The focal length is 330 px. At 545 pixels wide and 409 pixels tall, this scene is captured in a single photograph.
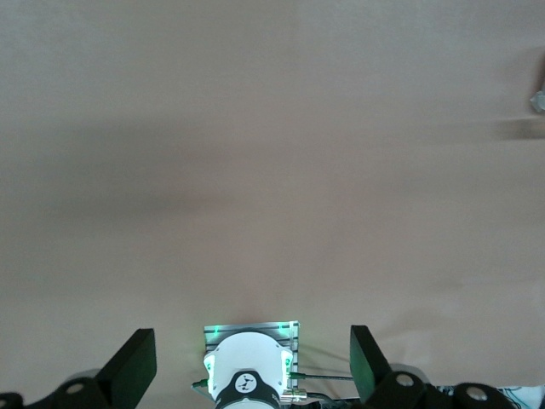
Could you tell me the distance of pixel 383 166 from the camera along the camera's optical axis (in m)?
0.55

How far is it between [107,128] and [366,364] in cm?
50.1

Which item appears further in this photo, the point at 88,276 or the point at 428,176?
the point at 88,276

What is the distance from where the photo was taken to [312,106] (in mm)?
500

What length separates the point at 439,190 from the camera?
22.71 inches

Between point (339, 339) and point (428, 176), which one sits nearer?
point (428, 176)

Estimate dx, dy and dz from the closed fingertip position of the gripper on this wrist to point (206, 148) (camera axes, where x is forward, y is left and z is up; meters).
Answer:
(0.352, 0.097, 0.155)

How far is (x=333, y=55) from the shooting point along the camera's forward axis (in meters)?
0.47

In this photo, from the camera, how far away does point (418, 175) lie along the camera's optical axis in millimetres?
561

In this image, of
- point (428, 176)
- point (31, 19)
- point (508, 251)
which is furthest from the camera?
point (508, 251)

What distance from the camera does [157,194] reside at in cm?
54.3

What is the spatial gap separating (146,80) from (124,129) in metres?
0.08

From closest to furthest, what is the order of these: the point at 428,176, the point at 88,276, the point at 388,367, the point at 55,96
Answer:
the point at 388,367
the point at 55,96
the point at 428,176
the point at 88,276

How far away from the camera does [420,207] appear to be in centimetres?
58.8

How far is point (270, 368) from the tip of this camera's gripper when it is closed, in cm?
54.2

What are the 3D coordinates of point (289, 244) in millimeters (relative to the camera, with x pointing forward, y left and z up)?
(603, -25, -67)

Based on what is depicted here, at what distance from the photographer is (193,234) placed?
57.9 cm

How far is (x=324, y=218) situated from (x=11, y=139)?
1.655 feet

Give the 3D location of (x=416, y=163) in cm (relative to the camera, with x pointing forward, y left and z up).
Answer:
(55.1, -23.8, 7.5)

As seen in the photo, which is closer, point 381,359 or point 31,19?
point 381,359

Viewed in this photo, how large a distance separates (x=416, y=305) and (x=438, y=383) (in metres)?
0.28

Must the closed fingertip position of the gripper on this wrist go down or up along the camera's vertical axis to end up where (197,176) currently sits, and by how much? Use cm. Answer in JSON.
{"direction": "up", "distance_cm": 11.3}

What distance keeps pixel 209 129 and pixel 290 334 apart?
1.489 ft

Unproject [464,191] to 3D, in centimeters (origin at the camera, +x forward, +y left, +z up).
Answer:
(58.0, -33.5, 3.0)

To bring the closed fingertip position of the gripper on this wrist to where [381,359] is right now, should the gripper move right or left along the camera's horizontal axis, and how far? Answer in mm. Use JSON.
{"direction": "right", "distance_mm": 48}

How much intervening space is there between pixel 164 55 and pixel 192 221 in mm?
261

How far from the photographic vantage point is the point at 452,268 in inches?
25.69
